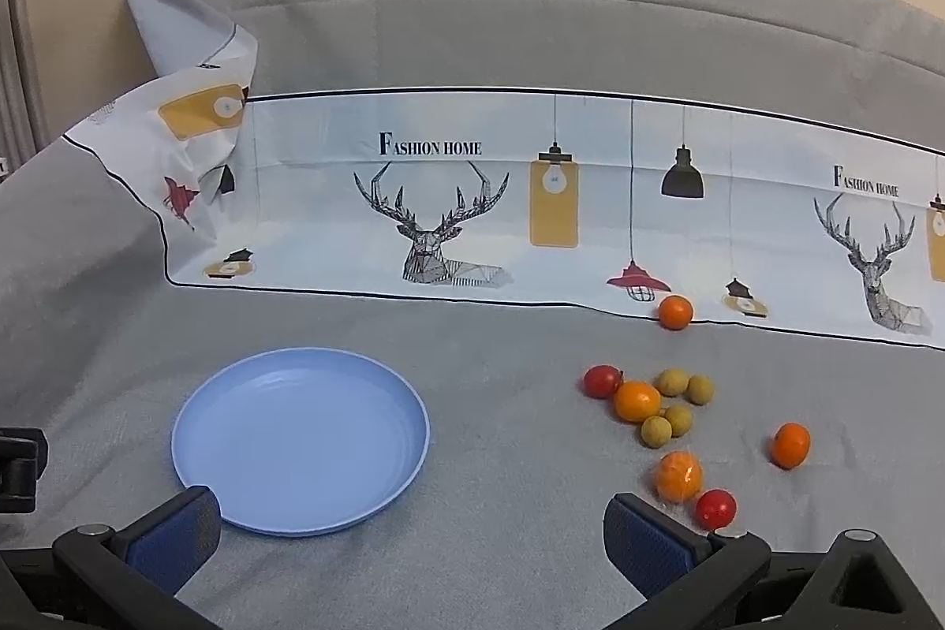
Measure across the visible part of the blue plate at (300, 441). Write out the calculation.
True span ≈ 19.7 cm
Edges: (171, 443), (429, 443)
Apparent span = 429 − 171 = 258 px
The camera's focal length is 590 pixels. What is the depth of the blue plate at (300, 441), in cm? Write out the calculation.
Depth = focal length × true span ÷ apparent span = 590 × 19.7 ÷ 258 = 45.1 cm
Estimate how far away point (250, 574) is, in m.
0.36
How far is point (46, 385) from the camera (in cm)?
43.7
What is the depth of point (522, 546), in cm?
38.1
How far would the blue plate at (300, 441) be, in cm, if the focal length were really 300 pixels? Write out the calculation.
Depth = focal length × true span ÷ apparent span = 300 × 19.7 ÷ 258 = 22.9 cm
